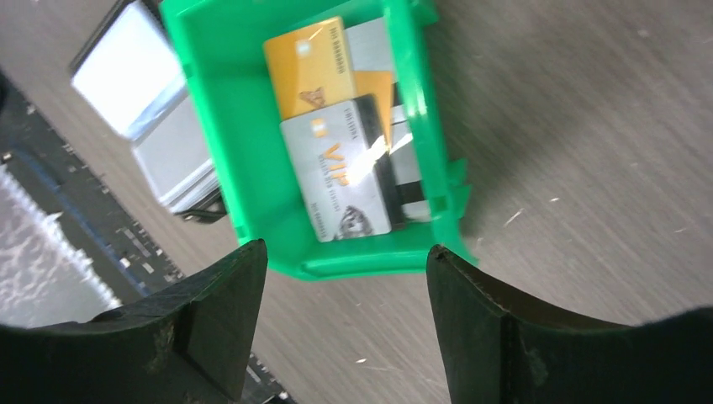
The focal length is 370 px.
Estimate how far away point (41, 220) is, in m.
0.412
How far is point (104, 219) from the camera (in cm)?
37.3
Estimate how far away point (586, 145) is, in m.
0.198
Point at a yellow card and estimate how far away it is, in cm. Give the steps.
Location: (308, 52)
Opposite edges: (299, 29), (323, 106)
Size in the image = sqrt((323 - 299)^2 + (106 - 29)^2) = 81 px
Real size ≈ 4.7 cm
Depth = focal length * real size / size in the image = 370 * 4.7 / 81 = 21.5 cm
